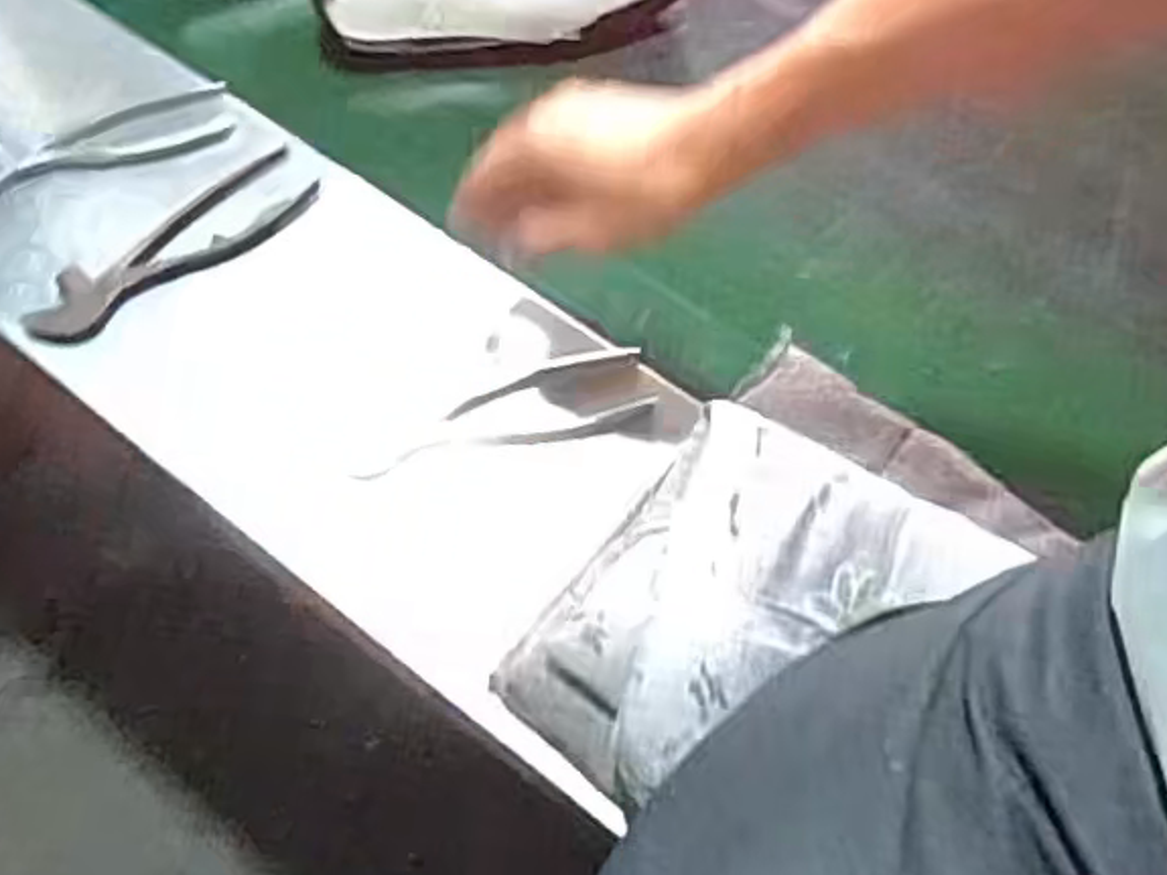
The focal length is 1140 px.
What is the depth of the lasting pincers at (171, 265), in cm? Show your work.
Edge pixels: (39, 344), (312, 180)
Actual span ≈ 20.1 cm
Span in pixels = √((312 - 39)² + (344 - 180)²) = 318 px
Distance = focal length · actual span / span in pixels = 1140 · 20.1 / 318 = 72.1 cm
